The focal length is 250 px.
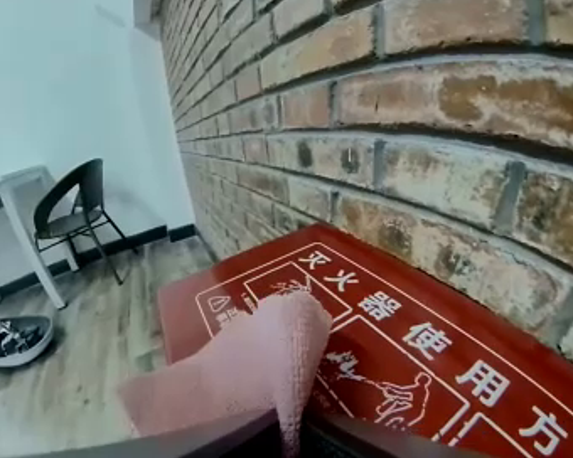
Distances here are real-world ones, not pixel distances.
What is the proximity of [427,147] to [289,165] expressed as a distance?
226 mm

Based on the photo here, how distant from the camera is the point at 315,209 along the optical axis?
13.51 inches

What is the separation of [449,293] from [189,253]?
1593 mm

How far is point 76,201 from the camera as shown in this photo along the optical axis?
146.0 cm

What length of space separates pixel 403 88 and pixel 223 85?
0.48 m

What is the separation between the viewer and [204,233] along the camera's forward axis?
1.45 meters

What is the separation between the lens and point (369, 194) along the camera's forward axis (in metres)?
0.25

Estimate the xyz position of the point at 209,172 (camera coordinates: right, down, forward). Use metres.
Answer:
(-0.269, -0.205, 0.899)

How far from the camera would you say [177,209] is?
1.74m

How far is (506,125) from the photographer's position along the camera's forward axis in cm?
12.4

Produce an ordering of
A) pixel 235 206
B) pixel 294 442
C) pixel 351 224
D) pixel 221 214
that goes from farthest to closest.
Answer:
pixel 221 214 > pixel 235 206 > pixel 351 224 > pixel 294 442

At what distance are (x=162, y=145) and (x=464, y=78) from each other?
1758 mm

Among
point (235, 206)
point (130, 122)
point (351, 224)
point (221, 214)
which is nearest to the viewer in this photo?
point (351, 224)

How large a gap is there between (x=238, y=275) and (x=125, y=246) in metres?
1.89

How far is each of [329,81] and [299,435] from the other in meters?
0.30

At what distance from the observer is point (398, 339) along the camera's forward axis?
126 mm

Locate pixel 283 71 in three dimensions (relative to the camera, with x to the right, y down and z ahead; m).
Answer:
(-0.004, -0.211, 0.328)

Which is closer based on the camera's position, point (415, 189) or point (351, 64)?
point (415, 189)

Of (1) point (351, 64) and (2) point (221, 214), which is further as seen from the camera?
(2) point (221, 214)

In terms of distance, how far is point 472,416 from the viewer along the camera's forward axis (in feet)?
0.25

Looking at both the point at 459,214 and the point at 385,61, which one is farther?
the point at 385,61

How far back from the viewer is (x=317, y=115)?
0.29 meters

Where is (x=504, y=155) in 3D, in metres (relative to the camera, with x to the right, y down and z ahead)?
(0.132, -0.052, 0.130)
